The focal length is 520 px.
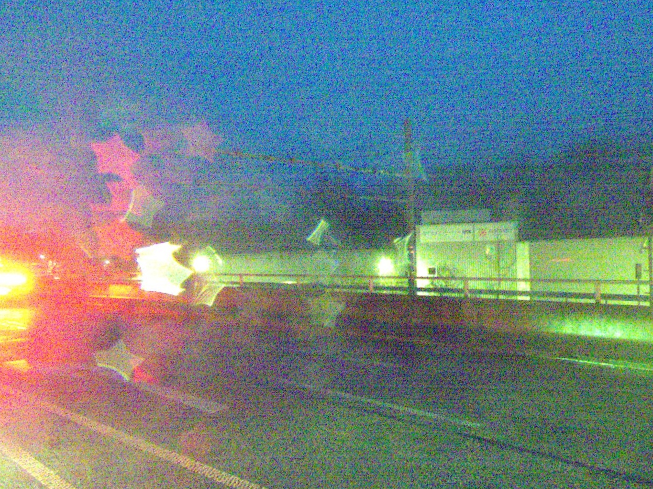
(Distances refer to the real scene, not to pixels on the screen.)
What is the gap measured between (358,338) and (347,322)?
593mm

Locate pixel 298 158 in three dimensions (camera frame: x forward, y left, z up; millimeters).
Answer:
(23878, 1212, 3775)

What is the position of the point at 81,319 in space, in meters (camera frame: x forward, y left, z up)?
(15.30, 6.95, -2.07)

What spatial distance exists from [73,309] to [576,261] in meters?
36.8

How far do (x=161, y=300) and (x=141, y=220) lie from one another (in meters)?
58.8

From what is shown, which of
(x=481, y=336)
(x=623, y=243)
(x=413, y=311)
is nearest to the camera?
(x=481, y=336)

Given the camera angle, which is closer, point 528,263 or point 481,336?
point 481,336

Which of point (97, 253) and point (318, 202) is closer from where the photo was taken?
point (318, 202)

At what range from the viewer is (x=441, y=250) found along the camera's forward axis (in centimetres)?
5023

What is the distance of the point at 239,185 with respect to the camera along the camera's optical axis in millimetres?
21202

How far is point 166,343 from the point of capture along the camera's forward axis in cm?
1009

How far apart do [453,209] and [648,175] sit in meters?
61.1

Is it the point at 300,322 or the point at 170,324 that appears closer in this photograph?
the point at 300,322

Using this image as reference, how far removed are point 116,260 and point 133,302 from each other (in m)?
55.9

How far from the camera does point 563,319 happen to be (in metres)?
7.60

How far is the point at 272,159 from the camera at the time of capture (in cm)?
2274

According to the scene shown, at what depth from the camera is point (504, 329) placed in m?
8.24

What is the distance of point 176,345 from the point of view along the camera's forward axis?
974 cm

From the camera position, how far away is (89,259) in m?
75.1

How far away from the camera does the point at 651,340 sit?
6.76 metres

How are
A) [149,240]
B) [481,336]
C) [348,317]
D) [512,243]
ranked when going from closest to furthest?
[481,336] → [348,317] → [512,243] → [149,240]

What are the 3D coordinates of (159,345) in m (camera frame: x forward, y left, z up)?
(9.68, 3.03, -1.80)

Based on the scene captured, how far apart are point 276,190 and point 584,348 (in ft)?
55.3
